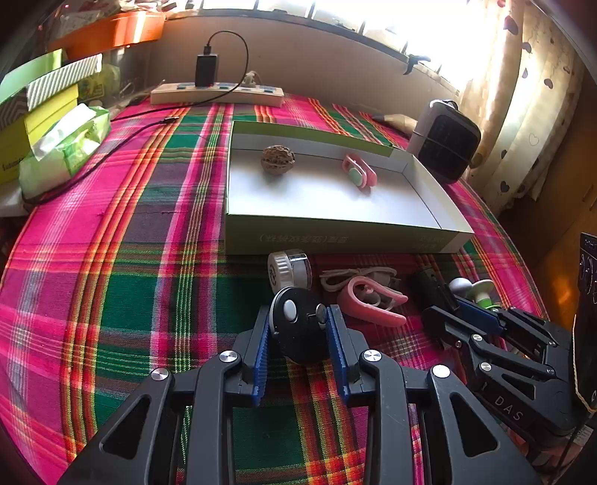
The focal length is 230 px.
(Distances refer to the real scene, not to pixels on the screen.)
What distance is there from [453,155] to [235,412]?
42.9 centimetres

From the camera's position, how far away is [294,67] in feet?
1.471

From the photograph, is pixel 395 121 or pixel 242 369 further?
pixel 395 121

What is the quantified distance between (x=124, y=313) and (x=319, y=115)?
439 millimetres

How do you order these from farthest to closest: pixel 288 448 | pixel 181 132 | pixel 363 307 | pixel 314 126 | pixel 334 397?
pixel 314 126 → pixel 181 132 → pixel 363 307 → pixel 334 397 → pixel 288 448

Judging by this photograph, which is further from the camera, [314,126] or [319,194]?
[314,126]

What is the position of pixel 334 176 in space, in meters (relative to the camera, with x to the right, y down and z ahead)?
(0.039, -0.085, 0.240)

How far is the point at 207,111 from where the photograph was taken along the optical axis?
29.8 centimetres

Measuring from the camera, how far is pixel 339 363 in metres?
0.077

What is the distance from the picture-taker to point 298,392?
0.107 meters

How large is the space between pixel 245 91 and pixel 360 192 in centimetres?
29.2

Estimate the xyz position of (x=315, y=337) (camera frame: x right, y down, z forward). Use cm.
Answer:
(0.8, 4.2, 10.9)

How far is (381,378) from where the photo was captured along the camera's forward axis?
65mm

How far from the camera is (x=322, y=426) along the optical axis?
97 millimetres

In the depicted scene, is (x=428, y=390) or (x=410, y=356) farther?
(x=410, y=356)

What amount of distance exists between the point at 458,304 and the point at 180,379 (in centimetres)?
18.3

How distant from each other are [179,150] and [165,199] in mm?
84

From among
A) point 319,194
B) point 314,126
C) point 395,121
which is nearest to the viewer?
point 319,194

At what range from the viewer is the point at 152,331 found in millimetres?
105

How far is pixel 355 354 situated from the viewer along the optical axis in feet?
0.259

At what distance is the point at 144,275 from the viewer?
0.123 m

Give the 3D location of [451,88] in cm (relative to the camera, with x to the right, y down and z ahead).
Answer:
(50.4, -54.6, 48.0)

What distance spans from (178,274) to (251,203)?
0.274 ft
